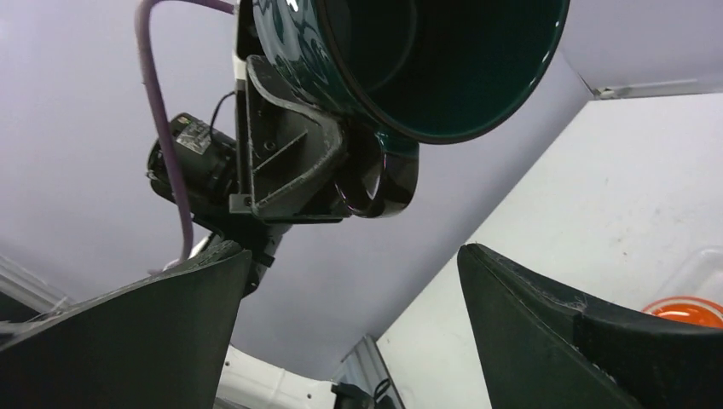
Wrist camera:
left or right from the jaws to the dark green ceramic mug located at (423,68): right
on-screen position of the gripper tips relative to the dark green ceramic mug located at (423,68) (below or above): below
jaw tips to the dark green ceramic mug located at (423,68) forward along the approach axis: 7.3 cm
